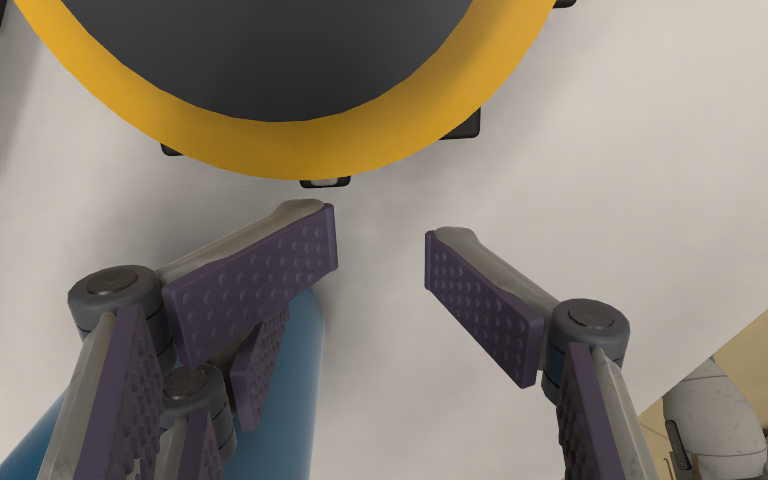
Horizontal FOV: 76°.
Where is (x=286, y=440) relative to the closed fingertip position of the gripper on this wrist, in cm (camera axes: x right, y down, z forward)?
(-2.6, 4.9, 1.3)

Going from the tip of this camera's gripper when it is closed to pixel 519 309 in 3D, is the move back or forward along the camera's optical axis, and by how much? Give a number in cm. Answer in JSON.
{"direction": "back", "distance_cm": 3.0}

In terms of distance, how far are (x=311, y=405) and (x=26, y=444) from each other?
8.3cm

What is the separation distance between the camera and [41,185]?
0.200 meters

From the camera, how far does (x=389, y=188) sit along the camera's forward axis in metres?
0.200

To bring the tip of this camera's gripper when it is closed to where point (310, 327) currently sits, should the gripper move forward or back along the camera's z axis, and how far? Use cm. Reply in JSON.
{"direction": "forward", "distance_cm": 6.8}

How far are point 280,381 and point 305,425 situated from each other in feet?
0.058

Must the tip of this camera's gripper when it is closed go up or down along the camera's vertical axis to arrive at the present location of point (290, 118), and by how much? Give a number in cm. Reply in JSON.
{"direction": "up", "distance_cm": 3.4}

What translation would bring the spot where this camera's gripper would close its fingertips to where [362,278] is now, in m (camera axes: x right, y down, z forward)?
(-0.006, 0.007, 0.088)

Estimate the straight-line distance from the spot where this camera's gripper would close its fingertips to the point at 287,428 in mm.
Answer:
56

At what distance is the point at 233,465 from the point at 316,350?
7.7 cm

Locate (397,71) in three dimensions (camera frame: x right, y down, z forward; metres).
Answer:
(0.002, -0.030, 0.089)

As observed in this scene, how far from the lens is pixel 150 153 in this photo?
19.3cm

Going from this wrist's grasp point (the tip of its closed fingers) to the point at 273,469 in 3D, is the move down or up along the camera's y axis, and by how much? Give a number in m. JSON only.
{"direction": "down", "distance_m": 0.052}

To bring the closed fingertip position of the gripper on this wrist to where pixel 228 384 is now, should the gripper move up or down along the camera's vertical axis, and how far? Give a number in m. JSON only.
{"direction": "down", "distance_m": 0.023}

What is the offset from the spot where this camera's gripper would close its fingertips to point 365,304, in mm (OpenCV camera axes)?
(-5, 19, 94)

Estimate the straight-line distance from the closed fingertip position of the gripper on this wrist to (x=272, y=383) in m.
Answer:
0.053

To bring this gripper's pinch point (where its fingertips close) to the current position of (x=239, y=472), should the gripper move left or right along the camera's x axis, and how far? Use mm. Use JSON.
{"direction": "left", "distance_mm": 33}

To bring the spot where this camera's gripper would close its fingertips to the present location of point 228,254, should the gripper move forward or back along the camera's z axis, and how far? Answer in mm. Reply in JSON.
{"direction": "back", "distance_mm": 33}

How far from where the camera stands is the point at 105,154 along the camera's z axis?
0.635 ft
